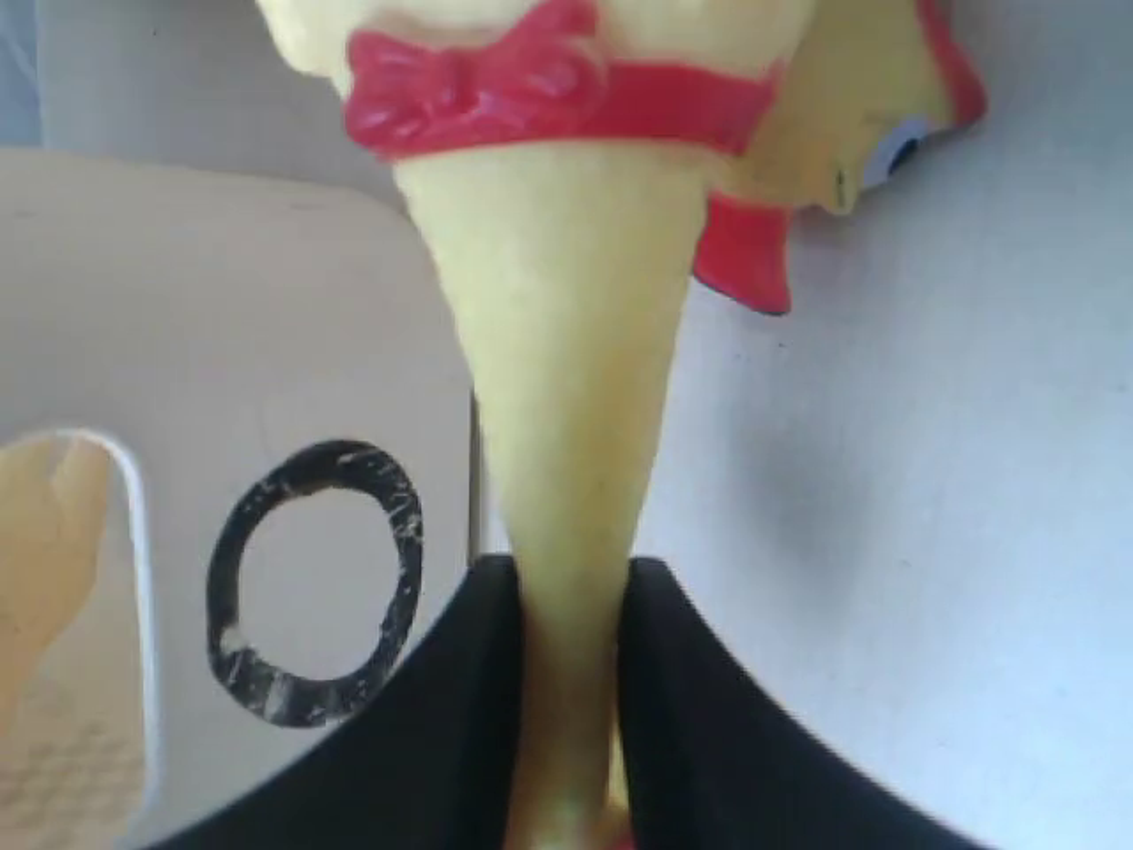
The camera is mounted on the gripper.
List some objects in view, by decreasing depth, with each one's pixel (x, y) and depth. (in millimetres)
- black ring: [278, 698]; 181 mm
- white tray: [213, 330]; 158 mm

